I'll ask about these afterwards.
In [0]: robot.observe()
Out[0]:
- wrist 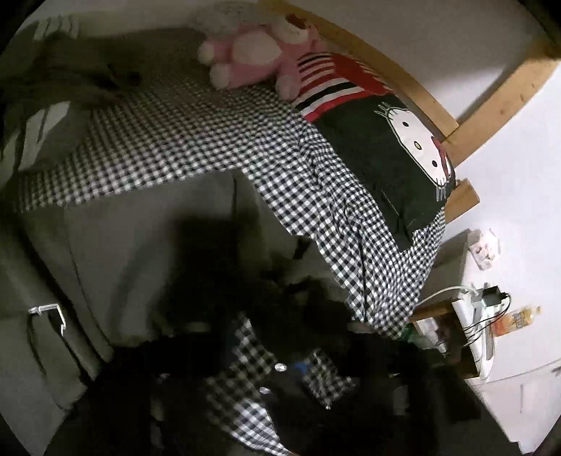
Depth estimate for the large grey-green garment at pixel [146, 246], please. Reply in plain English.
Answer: 19.3 centimeters.
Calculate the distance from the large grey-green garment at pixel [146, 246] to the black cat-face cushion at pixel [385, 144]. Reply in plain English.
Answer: ~51.7 centimeters
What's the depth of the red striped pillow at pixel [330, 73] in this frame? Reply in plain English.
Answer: Approximately 49.8 centimeters.
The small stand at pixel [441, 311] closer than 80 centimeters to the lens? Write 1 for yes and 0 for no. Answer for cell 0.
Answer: 1
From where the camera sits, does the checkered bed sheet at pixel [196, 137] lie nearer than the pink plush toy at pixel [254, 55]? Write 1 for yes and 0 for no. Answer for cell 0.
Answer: 1
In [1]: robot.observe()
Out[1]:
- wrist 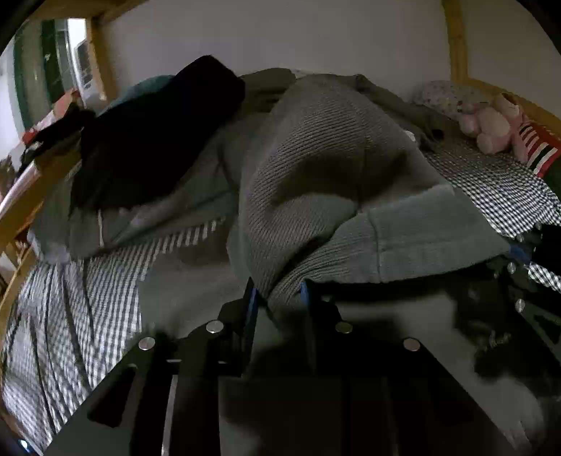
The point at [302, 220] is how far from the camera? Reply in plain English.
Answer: About 10.4 centimeters.
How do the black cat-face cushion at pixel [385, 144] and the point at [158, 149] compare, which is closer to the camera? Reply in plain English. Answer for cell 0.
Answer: That's the point at [158, 149].
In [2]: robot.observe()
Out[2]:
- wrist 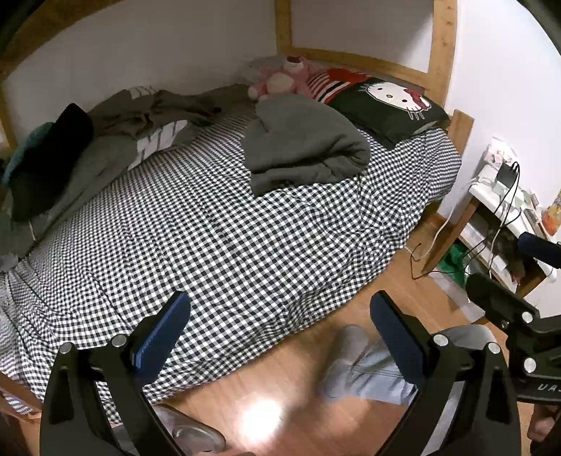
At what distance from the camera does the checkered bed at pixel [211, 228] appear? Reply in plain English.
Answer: Maybe 44.3 centimeters.
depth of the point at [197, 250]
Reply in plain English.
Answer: It's roughly 41.3 centimeters from the lens.
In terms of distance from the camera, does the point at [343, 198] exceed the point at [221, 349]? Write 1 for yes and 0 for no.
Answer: 1
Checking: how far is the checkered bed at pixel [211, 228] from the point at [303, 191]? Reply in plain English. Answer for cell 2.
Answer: That's roughly 21.2 centimeters.
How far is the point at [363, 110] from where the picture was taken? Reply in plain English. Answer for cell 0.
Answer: Around 48.1 centimeters.
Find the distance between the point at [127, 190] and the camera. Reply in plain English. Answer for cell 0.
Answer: Maybe 23.1 centimeters.
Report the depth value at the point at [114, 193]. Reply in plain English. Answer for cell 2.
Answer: I'd say 57.0 centimeters.
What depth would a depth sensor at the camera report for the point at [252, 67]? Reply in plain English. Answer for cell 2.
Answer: 115.3 centimeters from the camera.
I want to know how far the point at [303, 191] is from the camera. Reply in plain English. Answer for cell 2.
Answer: Looks like 48.1 centimeters.
